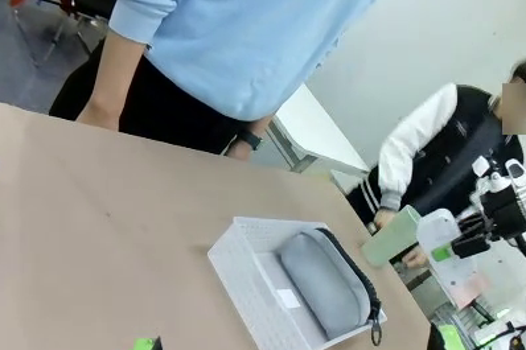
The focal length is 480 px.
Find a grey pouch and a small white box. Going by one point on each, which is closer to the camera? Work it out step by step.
Grey pouch: pixel (337, 292), depth ≈ 75.6 cm
Small white box: pixel (284, 329), depth ≈ 58.9 cm
Depths: 58.9 < 75.6
Closer to the camera: small white box
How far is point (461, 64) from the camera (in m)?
3.071
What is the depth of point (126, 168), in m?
0.669
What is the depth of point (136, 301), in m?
0.520
